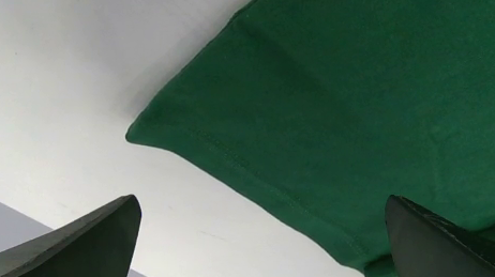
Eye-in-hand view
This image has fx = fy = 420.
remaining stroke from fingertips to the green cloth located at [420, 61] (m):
0.04
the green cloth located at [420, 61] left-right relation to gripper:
right
